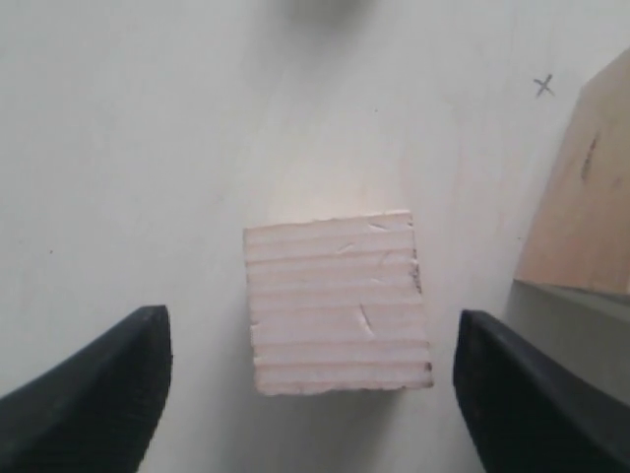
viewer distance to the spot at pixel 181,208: 0.197 metres
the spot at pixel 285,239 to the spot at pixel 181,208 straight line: 0.073 metres
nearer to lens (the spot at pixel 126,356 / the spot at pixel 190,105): The spot at pixel 126,356
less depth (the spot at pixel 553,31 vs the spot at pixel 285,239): The spot at pixel 285,239
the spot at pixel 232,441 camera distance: 0.185 metres
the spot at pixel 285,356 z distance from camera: 0.136 metres
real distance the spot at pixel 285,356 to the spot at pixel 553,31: 0.157 metres
